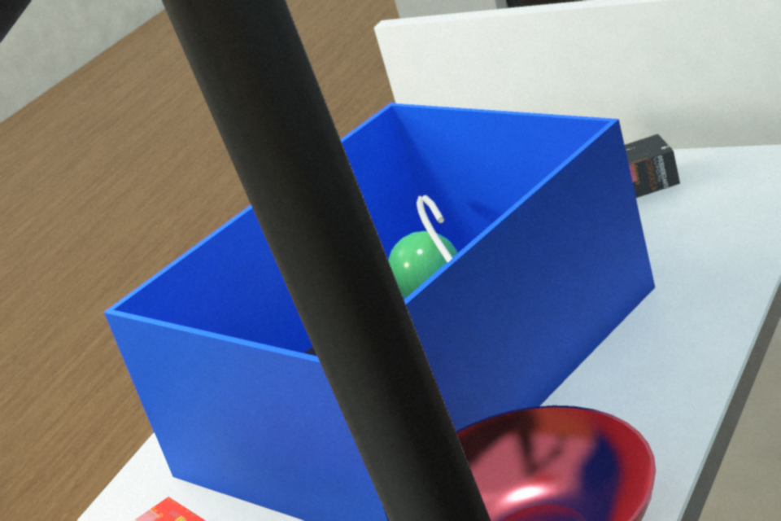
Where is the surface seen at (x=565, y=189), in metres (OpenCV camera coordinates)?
(0.143, -0.058, 1.236)

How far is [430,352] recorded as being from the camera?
1.132m

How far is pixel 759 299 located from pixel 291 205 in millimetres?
650

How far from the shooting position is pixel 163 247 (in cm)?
383.5

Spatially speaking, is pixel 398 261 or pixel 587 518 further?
pixel 398 261

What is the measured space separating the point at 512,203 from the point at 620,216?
0.138m

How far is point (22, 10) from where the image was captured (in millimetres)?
705

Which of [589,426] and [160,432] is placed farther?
[160,432]

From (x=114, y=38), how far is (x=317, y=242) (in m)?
4.890

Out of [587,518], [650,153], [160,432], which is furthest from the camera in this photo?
[650,153]

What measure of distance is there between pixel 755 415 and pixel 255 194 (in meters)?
1.184

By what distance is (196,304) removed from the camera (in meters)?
1.291

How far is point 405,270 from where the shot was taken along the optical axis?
4.402 ft

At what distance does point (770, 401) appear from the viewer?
179.8 cm

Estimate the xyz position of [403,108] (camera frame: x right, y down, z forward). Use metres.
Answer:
(0.012, -0.145, 1.439)

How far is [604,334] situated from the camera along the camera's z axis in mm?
1306

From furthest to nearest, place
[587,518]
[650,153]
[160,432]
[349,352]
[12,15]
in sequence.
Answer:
1. [650,153]
2. [160,432]
3. [587,518]
4. [349,352]
5. [12,15]

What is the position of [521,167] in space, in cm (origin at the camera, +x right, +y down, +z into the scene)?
(11.9, -8.5, 138.0)

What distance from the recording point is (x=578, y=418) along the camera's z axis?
113.6 centimetres

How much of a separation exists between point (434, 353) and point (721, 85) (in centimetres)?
62.2

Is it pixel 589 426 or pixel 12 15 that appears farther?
pixel 589 426

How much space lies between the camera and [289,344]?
4.533ft

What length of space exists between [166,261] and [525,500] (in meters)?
2.711
